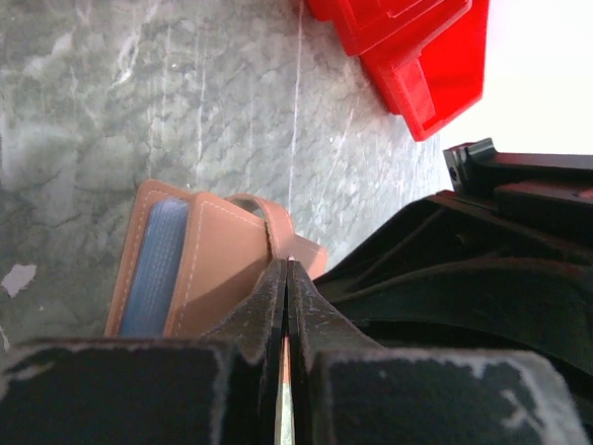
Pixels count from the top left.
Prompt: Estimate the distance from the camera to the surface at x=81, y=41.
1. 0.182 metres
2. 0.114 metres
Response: 2.

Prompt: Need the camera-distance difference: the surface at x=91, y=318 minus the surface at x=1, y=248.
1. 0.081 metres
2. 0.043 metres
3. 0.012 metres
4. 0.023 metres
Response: 4.

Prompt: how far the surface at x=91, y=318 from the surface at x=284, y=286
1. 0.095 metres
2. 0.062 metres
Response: 2.

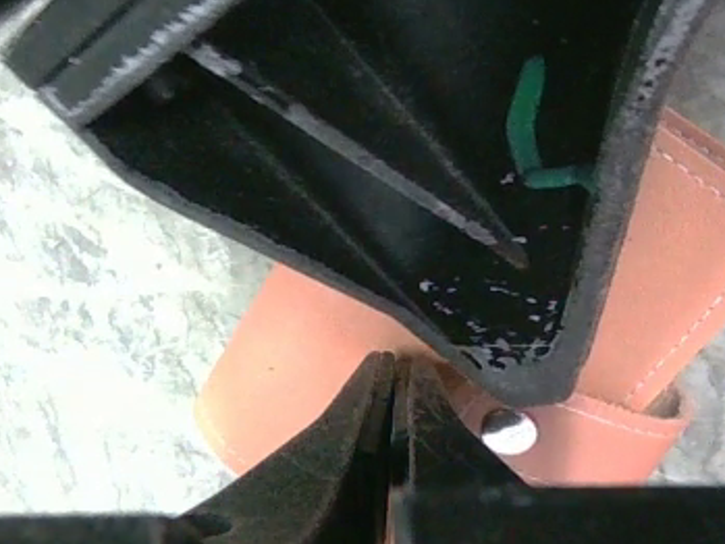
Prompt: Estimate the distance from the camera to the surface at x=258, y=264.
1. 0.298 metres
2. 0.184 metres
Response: 2.

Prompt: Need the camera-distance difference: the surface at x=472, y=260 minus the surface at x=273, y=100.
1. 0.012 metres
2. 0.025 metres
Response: 2.

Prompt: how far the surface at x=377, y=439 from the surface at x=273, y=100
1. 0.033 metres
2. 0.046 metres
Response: 2.

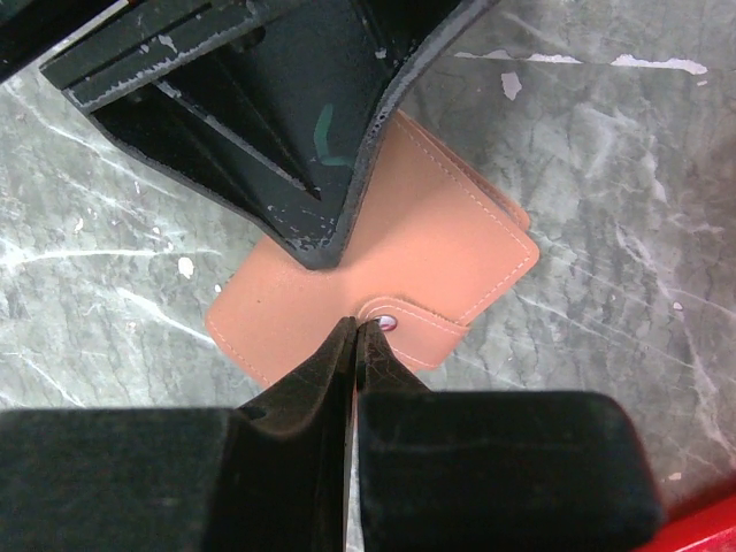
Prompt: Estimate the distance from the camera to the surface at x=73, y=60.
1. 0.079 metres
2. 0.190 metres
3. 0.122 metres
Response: 1.

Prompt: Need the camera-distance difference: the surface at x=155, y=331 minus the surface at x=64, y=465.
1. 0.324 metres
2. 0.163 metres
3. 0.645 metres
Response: 2.

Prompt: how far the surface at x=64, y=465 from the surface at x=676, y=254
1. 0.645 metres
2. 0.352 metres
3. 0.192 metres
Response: 3.

